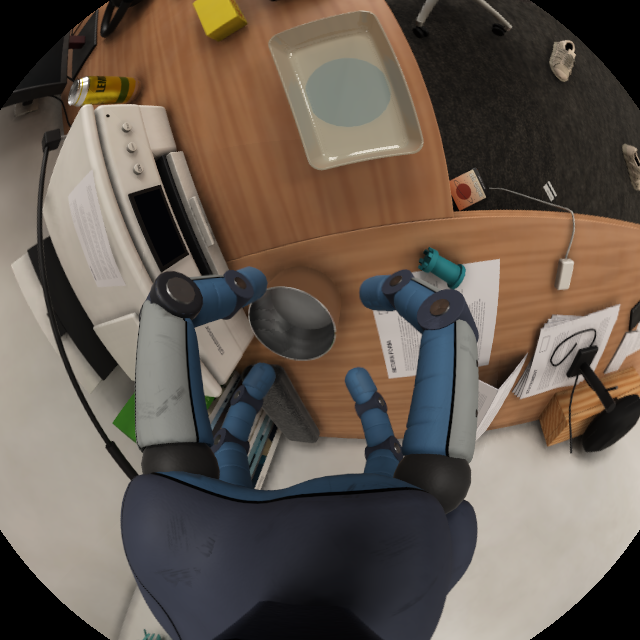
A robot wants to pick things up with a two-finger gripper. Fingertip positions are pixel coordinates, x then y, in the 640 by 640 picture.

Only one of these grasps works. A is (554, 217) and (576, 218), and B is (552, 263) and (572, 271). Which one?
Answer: B

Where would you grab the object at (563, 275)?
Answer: [[561, 244], [563, 292]]

